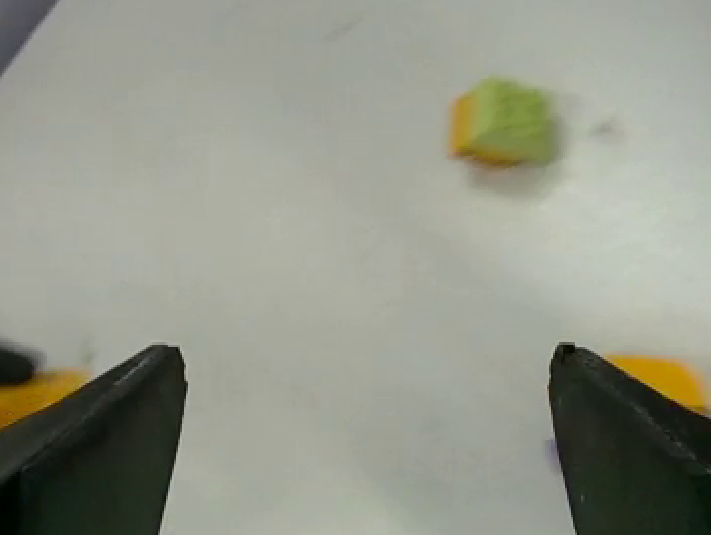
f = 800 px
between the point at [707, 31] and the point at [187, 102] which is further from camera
The point at [187, 102].
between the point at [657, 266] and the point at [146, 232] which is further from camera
The point at [146, 232].
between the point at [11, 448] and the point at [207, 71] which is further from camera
The point at [207, 71].
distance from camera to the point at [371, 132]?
19.0 inches.
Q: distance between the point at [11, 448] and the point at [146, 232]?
18.2 inches.
